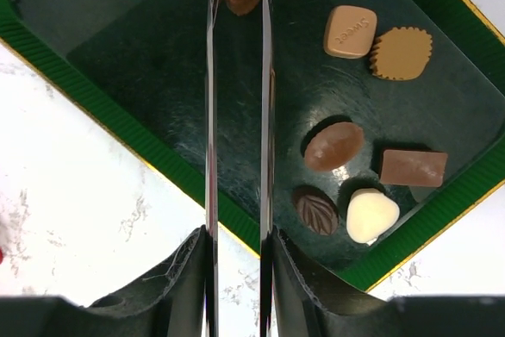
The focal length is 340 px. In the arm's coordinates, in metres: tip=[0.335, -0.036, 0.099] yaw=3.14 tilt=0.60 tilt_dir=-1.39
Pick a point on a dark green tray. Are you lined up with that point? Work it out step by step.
Dark green tray: at (133, 77)
Going straight down, the gripper lands at: (255, 186)
Gap right in the picture ≈ -0.079 m
Gap up in the picture ≈ 0.072 m
Picture right, in the arm's axes = (cos(yaw), sin(yaw)) = (cos(3.14), sin(3.14)) = (-1.000, 0.002)
Picture up, in the arm's axes = (-sin(yaw), cos(yaw)) = (-0.002, -1.000)
Move = gap right · picture right + gap up · picture up = -0.079 · (-1.000, 0.002) + 0.072 · (-0.002, -1.000) = (0.079, -0.072) m
Target = tip + move = (0.335, -0.036) + (0.079, -0.072) = (0.414, -0.108) m
Length of the move = √(0.079² + (-0.072)²) = 0.107 m
Lined up (within 0.02 m)? 0.107 ≥ 0.02, so no
